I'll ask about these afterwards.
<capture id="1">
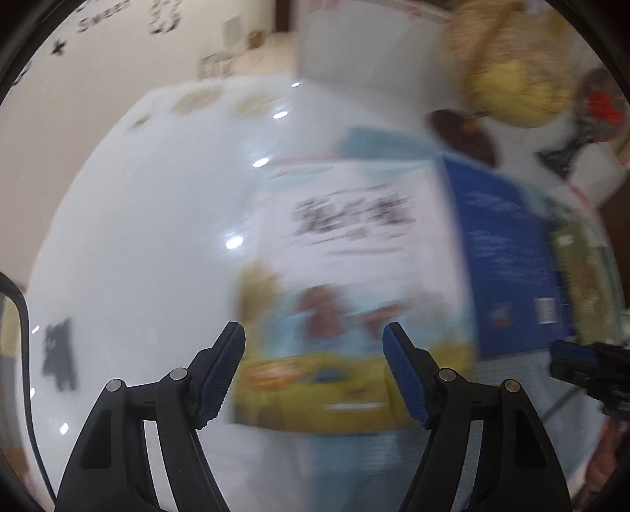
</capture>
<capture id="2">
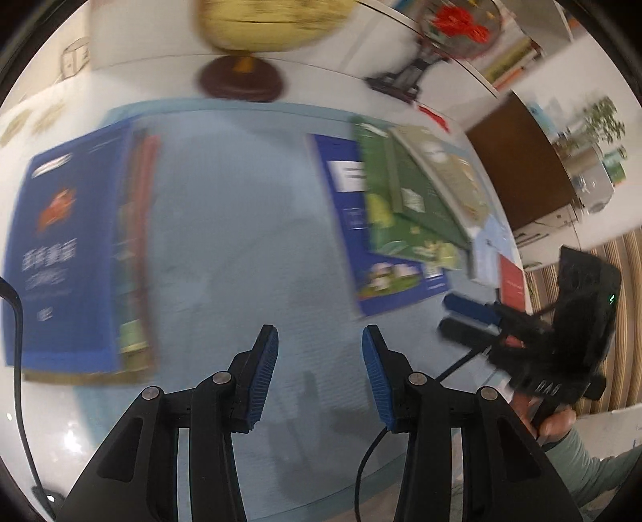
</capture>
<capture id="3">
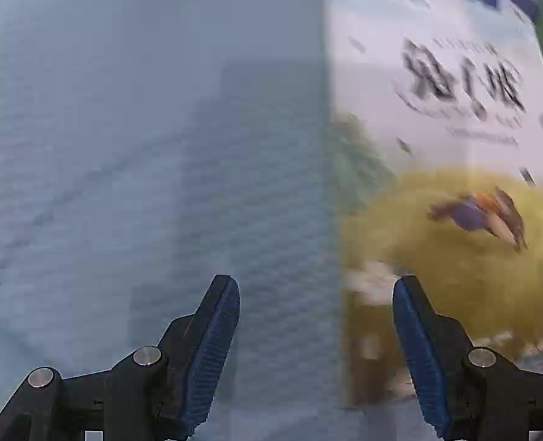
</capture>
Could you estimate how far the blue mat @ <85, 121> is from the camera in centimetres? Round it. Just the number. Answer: 13
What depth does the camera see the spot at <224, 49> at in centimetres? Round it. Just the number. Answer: 16
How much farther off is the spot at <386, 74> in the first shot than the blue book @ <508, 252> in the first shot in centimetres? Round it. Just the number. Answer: 11
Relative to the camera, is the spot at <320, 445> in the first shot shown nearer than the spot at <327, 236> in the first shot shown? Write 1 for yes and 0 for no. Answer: 1
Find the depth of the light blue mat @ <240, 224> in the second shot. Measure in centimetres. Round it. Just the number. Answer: 21
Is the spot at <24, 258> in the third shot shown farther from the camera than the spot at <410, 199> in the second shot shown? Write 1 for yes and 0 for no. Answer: 0
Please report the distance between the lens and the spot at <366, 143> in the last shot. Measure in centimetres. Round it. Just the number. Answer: 17
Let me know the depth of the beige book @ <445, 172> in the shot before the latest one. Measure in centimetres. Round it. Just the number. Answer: 36
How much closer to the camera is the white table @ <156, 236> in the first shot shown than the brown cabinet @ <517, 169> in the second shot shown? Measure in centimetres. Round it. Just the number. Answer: 31
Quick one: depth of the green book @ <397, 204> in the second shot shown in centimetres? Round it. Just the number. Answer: 28
